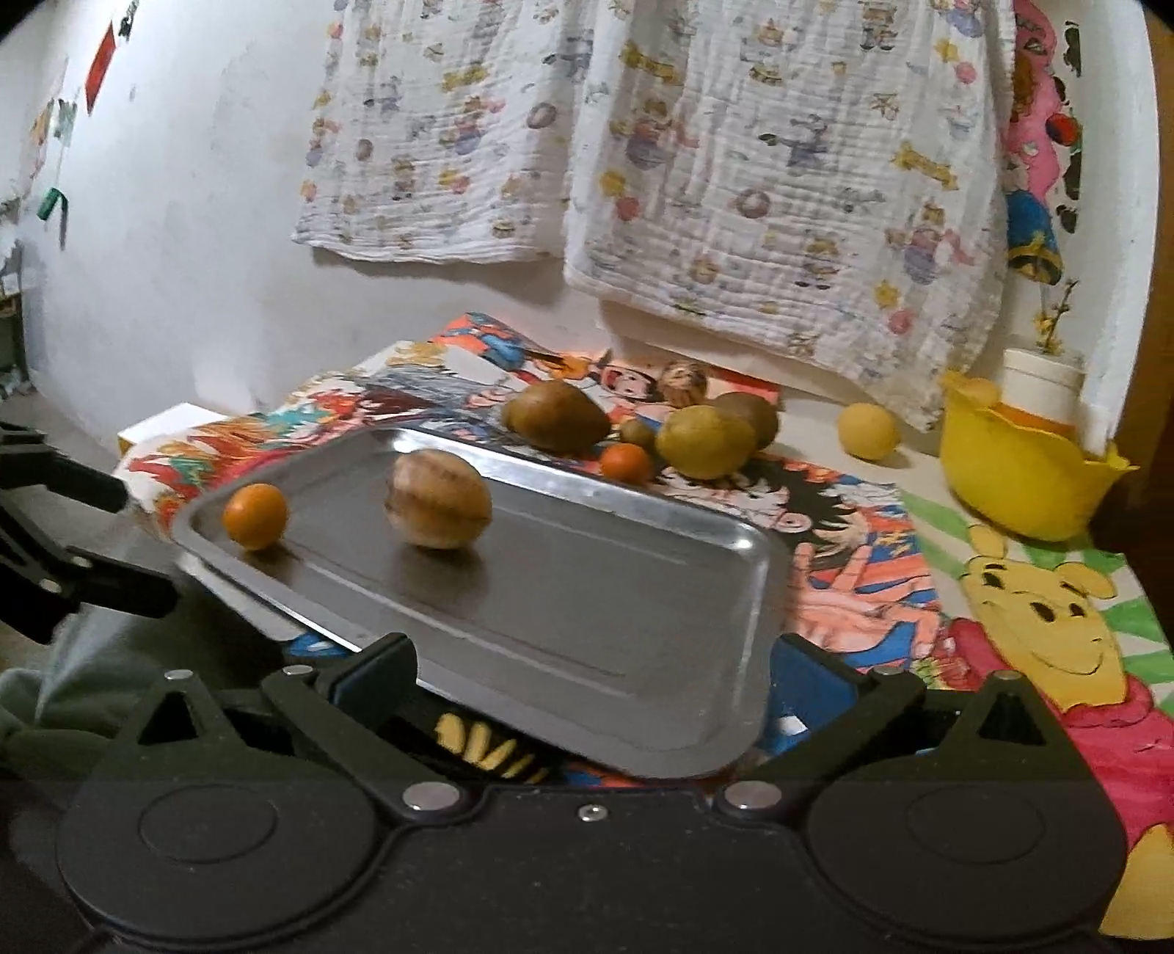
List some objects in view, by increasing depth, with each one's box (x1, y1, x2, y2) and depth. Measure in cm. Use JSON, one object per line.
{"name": "orange fruit", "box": [222, 484, 288, 551], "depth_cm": 23.1}
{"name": "metal tray", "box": [174, 427, 790, 778], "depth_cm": 24.0}
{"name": "brown oval fruit", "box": [384, 449, 492, 550], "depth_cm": 24.9}
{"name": "white plastic container", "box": [1000, 348, 1084, 434], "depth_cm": 33.1}
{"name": "yellow plastic bowl", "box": [941, 372, 1137, 542], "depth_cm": 33.7}
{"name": "orange fruit", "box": [599, 443, 655, 486], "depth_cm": 36.1}
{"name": "yellow-green fruit", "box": [655, 405, 756, 481], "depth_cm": 36.8}
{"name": "brown oval fruit", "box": [504, 380, 611, 456], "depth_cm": 38.8}
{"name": "yellow-green fruit", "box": [619, 418, 656, 452], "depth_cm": 41.9}
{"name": "brown oval fruit", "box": [710, 391, 779, 450], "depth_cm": 43.4}
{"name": "white printed curtain", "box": [294, 0, 1015, 429], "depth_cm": 45.2}
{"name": "yellow-green fruit", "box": [837, 403, 900, 462], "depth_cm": 47.2}
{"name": "brown oval fruit", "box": [657, 360, 708, 408], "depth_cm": 52.2}

